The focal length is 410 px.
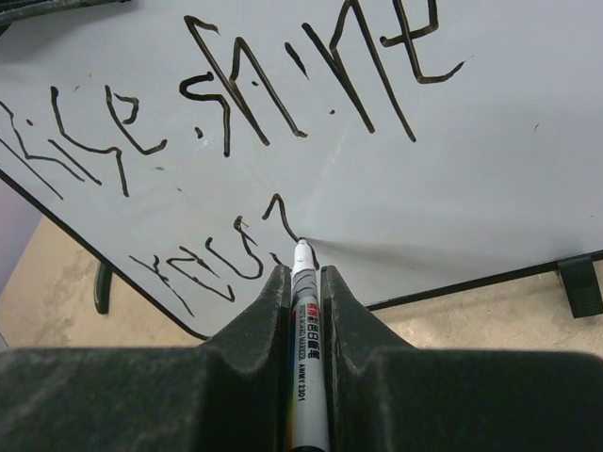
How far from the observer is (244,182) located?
18.6cm

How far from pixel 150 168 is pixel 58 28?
0.062 metres

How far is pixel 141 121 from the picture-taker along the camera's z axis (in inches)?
6.80

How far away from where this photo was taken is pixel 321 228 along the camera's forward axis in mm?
197

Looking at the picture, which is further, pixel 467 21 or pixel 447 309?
pixel 447 309

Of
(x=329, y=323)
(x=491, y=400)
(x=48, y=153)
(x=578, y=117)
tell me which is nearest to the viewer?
(x=491, y=400)

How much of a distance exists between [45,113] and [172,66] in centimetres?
6.8

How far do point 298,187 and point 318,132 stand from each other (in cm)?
3.0

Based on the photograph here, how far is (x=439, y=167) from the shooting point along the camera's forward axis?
16.3cm

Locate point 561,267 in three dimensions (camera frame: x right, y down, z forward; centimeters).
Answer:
(11.7, 1.9, 17.9)

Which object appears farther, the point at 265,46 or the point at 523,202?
the point at 523,202

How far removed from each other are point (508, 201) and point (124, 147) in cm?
16.7

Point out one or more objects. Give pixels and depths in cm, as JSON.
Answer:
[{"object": "board", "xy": [517, 141], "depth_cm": 15.0}, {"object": "white marker", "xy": [307, 320], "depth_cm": 11.2}]

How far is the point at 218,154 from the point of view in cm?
17.8

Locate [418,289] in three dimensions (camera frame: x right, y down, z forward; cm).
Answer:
(6.2, 3.4, 21.4)

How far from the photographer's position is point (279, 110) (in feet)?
0.520

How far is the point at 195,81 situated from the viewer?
0.513ft

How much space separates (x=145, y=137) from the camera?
17.8cm
